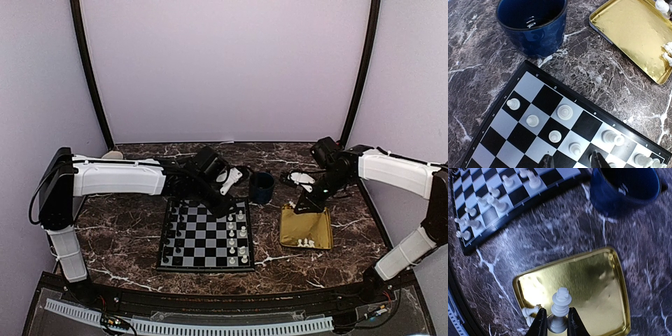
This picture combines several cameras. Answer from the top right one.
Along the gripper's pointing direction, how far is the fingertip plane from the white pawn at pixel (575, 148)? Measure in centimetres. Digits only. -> 6.1
